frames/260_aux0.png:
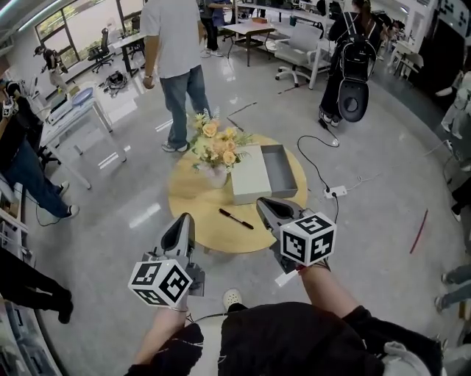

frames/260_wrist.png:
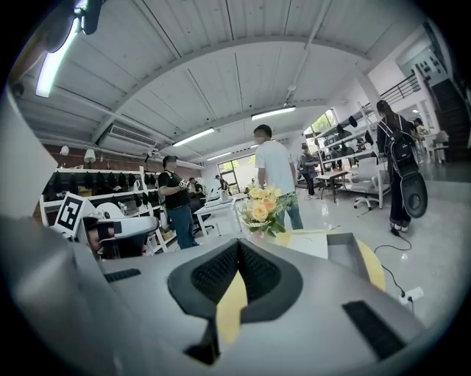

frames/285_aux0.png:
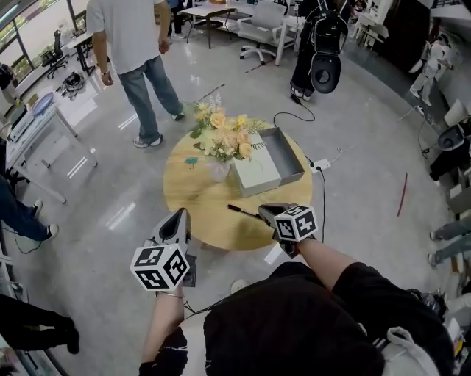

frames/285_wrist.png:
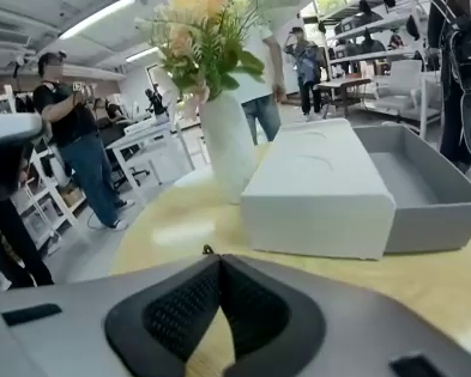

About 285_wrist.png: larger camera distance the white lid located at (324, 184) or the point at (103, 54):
the point at (103, 54)
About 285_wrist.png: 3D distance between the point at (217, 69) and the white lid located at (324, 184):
0.16 m
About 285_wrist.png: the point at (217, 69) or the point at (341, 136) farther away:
the point at (341, 136)
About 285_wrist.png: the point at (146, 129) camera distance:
1.47 m
